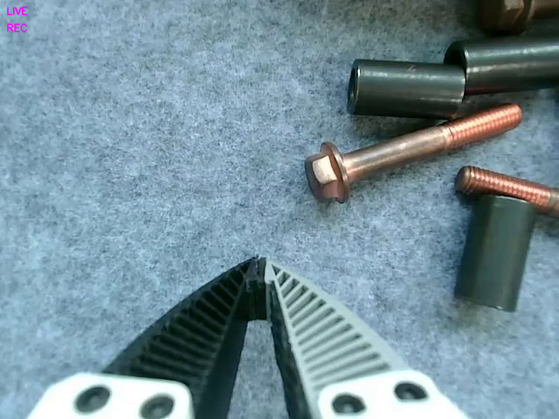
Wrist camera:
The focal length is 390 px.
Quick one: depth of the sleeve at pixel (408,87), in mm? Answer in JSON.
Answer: {"answer_mm": 122}
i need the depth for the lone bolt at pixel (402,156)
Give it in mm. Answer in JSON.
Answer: {"answer_mm": 125}
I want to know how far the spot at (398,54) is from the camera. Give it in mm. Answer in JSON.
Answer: {"answer_mm": 137}
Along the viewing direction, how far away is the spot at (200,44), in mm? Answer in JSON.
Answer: {"answer_mm": 137}
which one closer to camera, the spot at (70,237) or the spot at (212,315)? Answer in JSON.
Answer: {"answer": "spot at (212,315)"}
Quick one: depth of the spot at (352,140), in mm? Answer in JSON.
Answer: {"answer_mm": 135}
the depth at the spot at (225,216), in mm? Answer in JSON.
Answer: {"answer_mm": 133}
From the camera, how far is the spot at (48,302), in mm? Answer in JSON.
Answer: {"answer_mm": 129}
